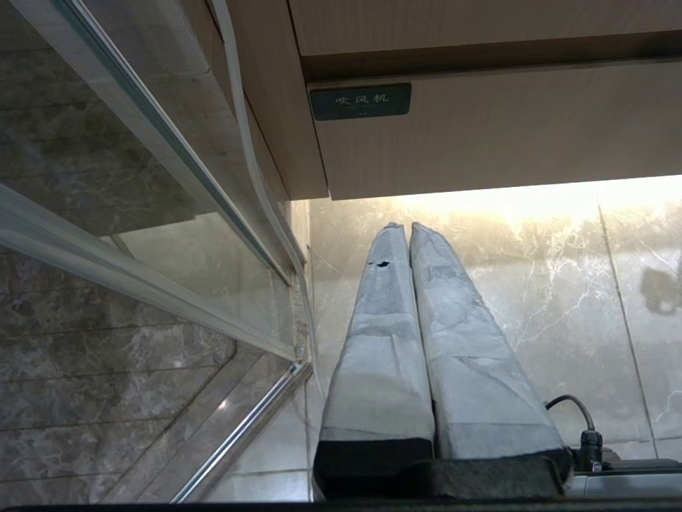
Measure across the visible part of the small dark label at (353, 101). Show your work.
True size ~ 10.2 cm
Opposite edges: (311, 105), (410, 98)
Size in the image = sqrt((410 - 311)**2 + (105 - 98)**2) = 99 px
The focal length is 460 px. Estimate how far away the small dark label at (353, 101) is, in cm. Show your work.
Depth = focal length * true size / size in the image = 460 * 10.2 / 99 = 47.4 cm
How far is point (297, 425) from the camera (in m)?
0.828
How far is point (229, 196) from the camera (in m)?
0.467
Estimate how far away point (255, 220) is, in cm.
57.6
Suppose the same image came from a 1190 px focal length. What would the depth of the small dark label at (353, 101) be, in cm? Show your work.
Depth = focal length * true size / size in the image = 1190 * 10.2 / 99 = 122.6 cm
